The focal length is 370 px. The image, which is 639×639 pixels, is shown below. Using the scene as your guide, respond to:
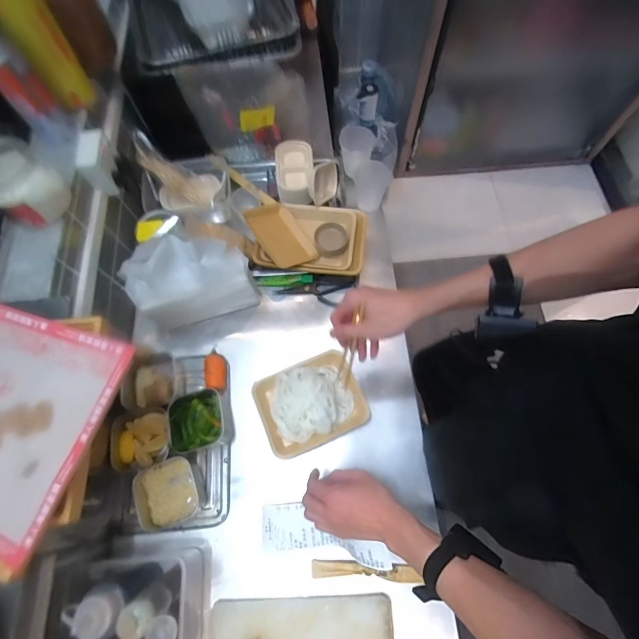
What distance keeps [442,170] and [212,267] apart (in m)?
1.721

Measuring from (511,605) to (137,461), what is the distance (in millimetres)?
658

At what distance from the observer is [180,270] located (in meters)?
0.673

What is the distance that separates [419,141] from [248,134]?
120.3cm

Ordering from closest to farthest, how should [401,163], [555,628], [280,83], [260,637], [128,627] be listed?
[555,628]
[128,627]
[260,637]
[280,83]
[401,163]

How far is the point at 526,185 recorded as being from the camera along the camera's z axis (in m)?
1.910

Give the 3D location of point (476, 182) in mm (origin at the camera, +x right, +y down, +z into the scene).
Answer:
(837, -732, 1987)

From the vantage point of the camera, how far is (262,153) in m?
1.002

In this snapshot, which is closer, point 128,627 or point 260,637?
point 128,627

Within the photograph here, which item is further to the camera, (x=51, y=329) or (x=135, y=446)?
(x=135, y=446)

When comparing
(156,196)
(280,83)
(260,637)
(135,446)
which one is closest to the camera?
(260,637)

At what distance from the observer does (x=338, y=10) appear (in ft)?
7.434

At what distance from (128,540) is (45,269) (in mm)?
504

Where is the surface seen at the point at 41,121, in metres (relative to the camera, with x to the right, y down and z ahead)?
(-0.510, -0.364, 0.694)

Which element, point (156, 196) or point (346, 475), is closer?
point (346, 475)

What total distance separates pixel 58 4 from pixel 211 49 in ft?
0.981

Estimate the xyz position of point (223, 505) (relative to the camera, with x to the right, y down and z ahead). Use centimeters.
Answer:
(-18.4, 35.6, 71.6)

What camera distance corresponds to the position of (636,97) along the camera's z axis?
1631 mm

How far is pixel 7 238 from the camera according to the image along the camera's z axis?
2.145 ft

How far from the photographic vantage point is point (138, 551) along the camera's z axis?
67.4cm

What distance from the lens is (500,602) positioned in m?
0.388

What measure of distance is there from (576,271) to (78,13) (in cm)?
105.1

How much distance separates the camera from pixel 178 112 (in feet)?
2.929
